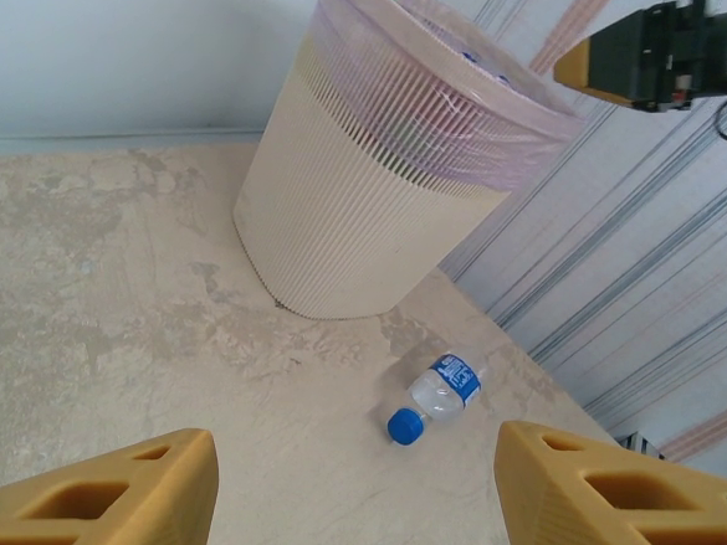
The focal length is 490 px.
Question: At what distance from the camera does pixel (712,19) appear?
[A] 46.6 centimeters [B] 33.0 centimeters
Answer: B

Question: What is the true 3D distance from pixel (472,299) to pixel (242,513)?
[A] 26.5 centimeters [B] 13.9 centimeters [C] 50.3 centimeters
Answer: C

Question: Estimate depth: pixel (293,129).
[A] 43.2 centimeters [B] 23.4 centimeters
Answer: A

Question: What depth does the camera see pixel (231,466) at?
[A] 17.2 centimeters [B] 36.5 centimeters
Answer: B

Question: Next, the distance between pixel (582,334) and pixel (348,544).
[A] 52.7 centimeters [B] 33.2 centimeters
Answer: A

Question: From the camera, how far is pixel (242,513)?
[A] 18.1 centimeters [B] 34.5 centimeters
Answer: B

